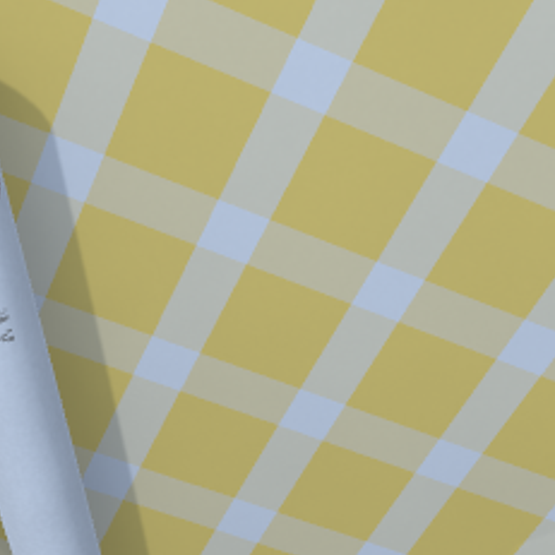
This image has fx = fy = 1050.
Operator: Assess if the spot at pixel 421,159 is at a larger distance from the camera than the spot at pixel 188,440.
Robot: no
Operator: How far is the spot at pixel 1,142 from the spot at pixel 265,284 (metres)? Number only.
Robot: 0.039
Operator: So how far away from us is the spot at pixel 390,147 in this picture (metres)? Number only.
Robot: 0.133
